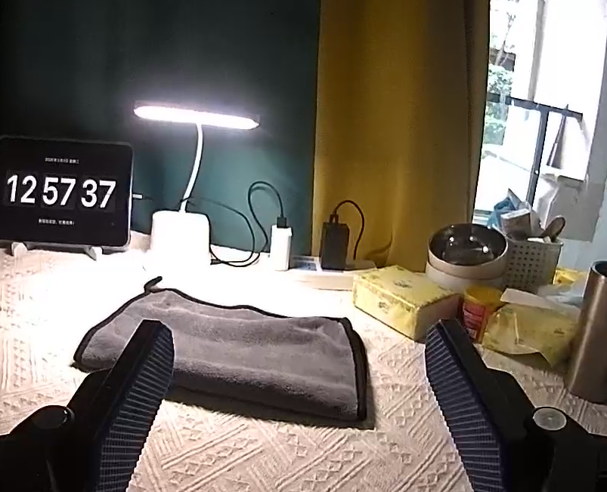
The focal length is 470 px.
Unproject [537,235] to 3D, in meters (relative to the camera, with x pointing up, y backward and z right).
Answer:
(0.011, -0.688, 0.380)

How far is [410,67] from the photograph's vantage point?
63.3cm

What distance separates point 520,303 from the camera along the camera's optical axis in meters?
0.54

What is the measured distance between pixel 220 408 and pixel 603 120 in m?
2.42

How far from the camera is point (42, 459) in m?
0.07

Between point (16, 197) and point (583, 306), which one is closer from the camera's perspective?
point (583, 306)

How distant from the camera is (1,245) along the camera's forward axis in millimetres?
645

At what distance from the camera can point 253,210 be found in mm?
753

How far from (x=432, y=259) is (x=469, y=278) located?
63 millimetres

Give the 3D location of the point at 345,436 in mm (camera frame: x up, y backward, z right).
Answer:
(-176, -401, 38)

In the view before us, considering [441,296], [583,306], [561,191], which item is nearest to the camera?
[583,306]

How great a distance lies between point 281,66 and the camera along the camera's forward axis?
0.67 m

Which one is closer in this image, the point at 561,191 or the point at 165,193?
the point at 165,193

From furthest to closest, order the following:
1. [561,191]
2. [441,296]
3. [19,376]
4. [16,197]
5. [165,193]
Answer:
[561,191] → [165,193] → [16,197] → [441,296] → [19,376]

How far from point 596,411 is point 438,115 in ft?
1.54

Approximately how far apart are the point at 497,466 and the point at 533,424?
1.0 centimetres

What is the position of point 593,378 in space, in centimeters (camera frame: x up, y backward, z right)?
(-15.7, -43.6, 32.3)

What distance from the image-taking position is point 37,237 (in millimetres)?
658

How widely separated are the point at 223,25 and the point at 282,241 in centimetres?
34.2

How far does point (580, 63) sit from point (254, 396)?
8.265 ft

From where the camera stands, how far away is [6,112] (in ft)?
2.29

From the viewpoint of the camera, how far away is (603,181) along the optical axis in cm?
211.6

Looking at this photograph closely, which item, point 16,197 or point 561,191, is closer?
point 16,197
